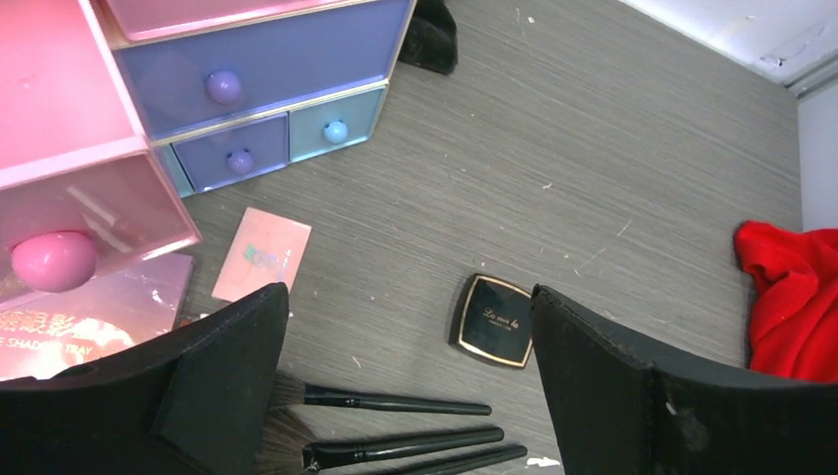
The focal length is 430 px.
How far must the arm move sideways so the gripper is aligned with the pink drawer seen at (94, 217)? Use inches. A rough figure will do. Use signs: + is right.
-3
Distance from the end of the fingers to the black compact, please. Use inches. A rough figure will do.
8
